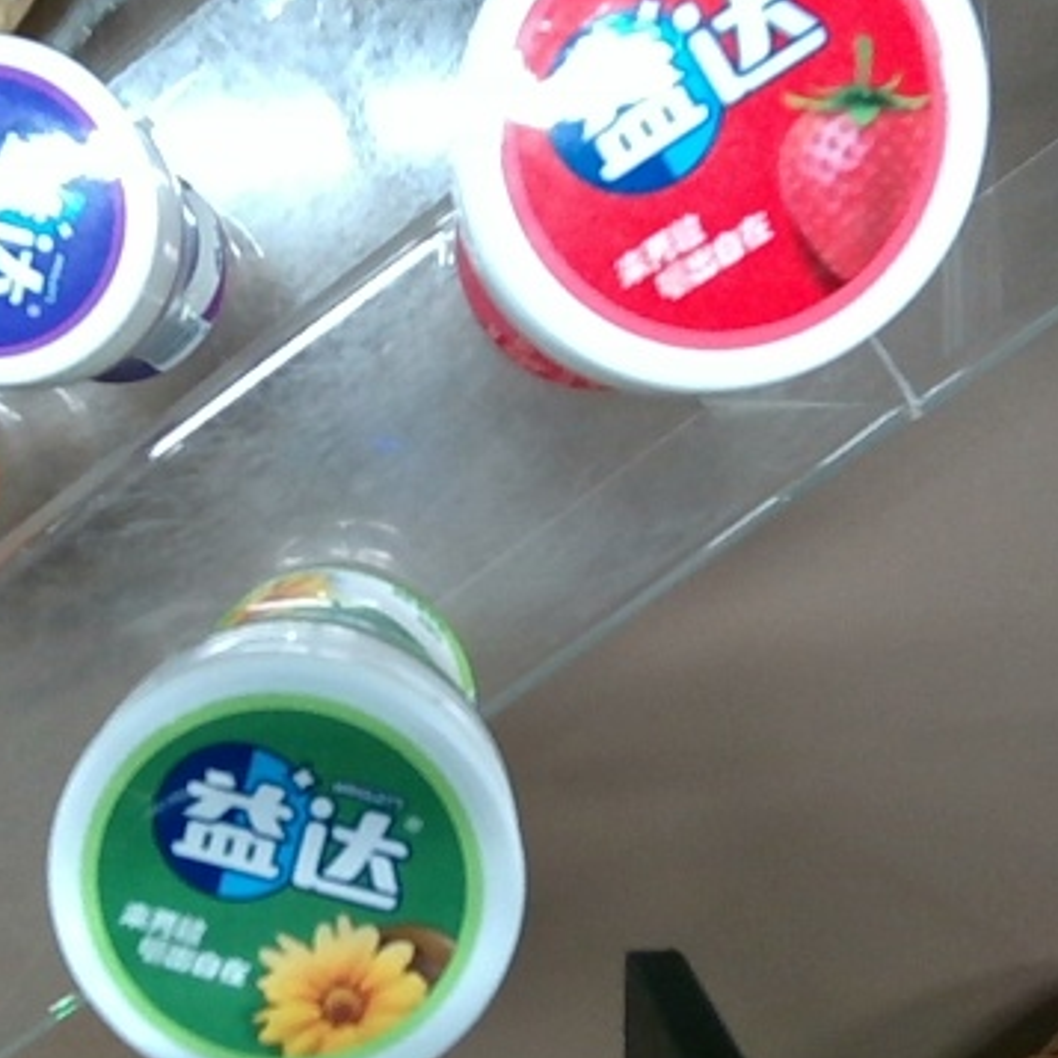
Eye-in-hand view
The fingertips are 209 mm off the table.
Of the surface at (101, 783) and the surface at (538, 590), the surface at (538, 590) is lower.
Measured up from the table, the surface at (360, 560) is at 149 mm.
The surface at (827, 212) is 234 mm above the table.
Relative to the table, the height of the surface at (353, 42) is 16 mm.
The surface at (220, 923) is 234 mm above the table.
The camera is 355 mm above the table.
